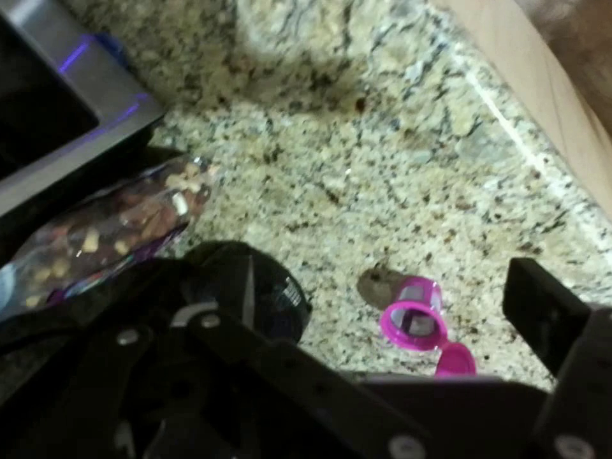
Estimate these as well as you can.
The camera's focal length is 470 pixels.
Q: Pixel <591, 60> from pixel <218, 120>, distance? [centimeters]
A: 109.8cm.
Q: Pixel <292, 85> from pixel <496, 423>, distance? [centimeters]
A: 30.0cm.
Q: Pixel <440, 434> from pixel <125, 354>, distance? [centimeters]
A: 6.5cm.
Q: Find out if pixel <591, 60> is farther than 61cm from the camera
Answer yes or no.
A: Yes.
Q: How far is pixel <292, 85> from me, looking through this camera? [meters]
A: 0.347m.
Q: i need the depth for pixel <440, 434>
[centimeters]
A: 8.3cm.
